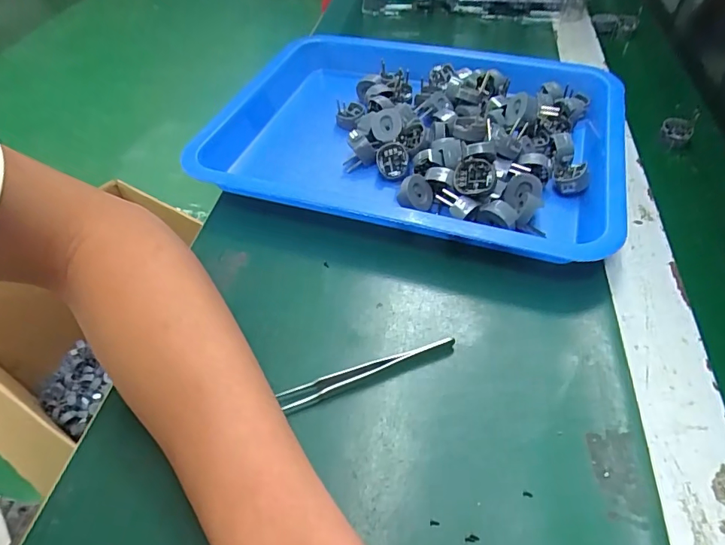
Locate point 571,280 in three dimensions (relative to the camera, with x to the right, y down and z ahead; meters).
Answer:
(0.141, 0.005, 0.321)

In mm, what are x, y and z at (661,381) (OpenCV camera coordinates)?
(170, 62, 270)

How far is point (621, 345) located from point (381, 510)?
0.172 meters

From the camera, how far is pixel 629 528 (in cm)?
21.6

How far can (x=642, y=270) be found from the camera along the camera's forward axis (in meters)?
0.324

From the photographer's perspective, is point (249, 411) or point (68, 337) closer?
point (249, 411)

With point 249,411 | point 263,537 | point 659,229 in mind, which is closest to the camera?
point 263,537

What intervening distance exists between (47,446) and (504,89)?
0.713 meters

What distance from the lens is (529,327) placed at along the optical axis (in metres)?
0.296

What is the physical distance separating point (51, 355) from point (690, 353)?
1.117 m

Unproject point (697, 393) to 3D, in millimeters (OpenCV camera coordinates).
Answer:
(187, 67, 265)

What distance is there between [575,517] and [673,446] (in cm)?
7.0

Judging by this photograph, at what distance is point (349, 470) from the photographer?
24.3cm

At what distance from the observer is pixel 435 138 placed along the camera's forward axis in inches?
15.36

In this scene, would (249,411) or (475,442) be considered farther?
(475,442)

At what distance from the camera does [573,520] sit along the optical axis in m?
0.220

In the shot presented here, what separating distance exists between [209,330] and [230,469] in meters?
0.072

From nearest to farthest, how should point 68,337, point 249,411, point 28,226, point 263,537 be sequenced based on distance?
point 263,537, point 249,411, point 28,226, point 68,337

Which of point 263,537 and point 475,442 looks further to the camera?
point 475,442

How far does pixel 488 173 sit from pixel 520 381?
0.479ft

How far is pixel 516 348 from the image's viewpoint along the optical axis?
0.934ft

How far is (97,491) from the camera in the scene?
23.6 centimetres

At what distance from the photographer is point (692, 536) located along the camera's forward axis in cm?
21.8
